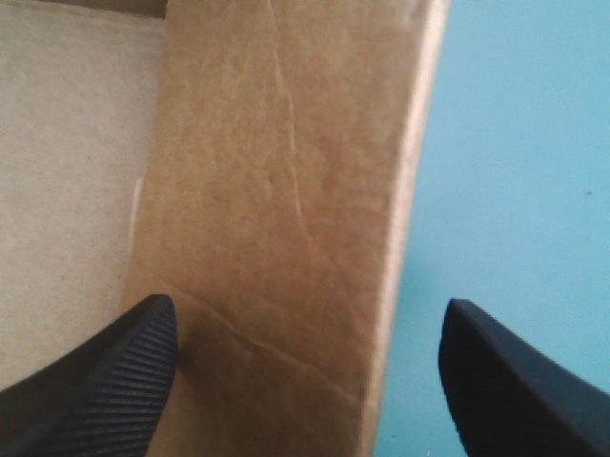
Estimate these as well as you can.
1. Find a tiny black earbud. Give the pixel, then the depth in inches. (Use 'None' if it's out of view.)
None
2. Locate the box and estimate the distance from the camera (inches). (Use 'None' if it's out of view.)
(286,143), 4.0 inches
